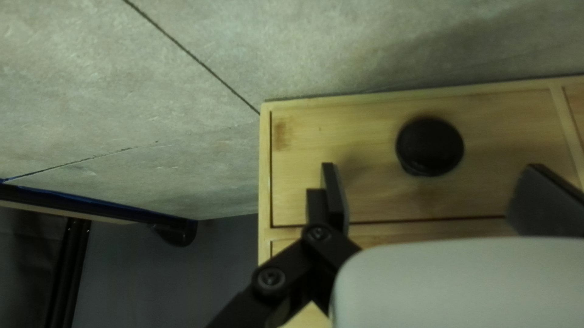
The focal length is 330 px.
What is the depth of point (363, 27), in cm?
14.5
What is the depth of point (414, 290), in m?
0.070
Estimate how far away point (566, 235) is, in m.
0.121
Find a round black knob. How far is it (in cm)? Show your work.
Pixel: (429, 146)
Edge pixels: (395, 146), (464, 146)
Size in pixels = 464 - 395 = 69 px
Real size: about 3.4 cm
Distance = focal length * real size / size in pixels = 330 * 3.4 / 69 = 16.3 cm
